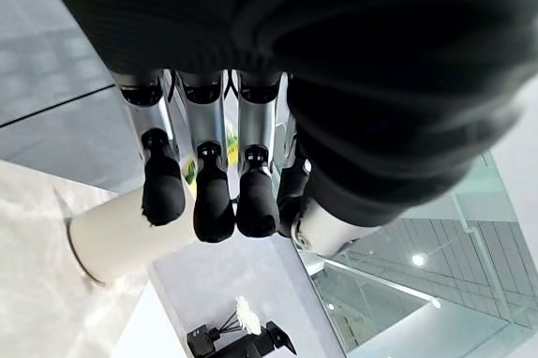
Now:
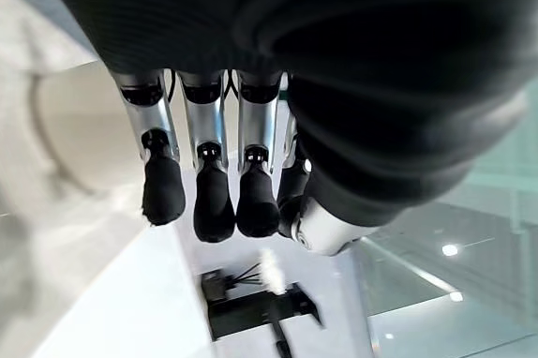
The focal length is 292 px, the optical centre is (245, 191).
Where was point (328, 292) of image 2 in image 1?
[302, 324]
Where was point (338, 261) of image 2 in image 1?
[303, 292]
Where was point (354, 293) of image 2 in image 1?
[324, 319]
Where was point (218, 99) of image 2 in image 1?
on the gripper
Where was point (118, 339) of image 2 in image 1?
out of view
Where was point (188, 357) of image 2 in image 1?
out of view
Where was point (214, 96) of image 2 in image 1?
on the gripper
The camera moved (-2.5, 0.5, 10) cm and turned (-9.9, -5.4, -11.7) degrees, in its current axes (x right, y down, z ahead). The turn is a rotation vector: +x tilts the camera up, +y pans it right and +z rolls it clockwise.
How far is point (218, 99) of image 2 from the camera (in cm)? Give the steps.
Same point in image 1: it moves with the camera, so can't triangulate
Depth ≈ 12.3 cm
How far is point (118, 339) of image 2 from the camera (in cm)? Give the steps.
Same point in image 1: out of view, so can't triangulate
Depth ≈ 36.6 cm
